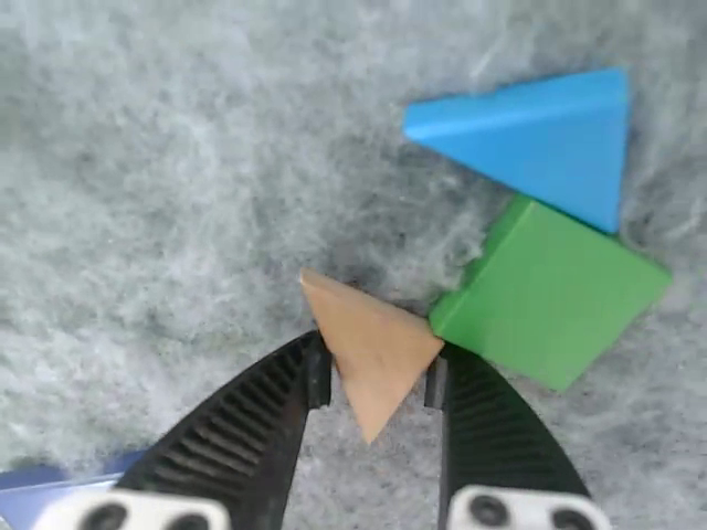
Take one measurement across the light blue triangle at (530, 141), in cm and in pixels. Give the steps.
True span ≈ 4.4 cm
Endpoints: (403, 128), (625, 151)
Span in the image = √((625 − 403)² + (151 − 128)²) = 223 px
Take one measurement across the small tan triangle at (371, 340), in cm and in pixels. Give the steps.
True span ≈ 2.5 cm
Endpoints: (334, 356), (423, 318)
Span in the image = √((423 − 334)² + (356 − 318)²) = 97 px
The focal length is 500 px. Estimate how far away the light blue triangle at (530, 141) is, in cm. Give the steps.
Distance from the camera = focal length × true span ÷ span in the image = 500 × 4.4 ÷ 223 = 9.9 cm
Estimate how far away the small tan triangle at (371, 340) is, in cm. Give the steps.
Distance from the camera = focal length × true span ÷ span in the image = 500 × 2.5 ÷ 97 = 12.9 cm
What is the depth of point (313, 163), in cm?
11.0
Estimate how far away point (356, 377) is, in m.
0.123
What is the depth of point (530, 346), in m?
0.125
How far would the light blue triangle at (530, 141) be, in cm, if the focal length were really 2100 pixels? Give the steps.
Distance from the camera = focal length × true span ÷ span in the image = 2100 × 4.4 ÷ 223 = 41.4 cm
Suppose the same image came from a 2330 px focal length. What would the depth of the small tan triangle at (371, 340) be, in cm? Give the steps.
Distance from the camera = focal length × true span ÷ span in the image = 2330 × 2.5 ÷ 97 = 60.1 cm
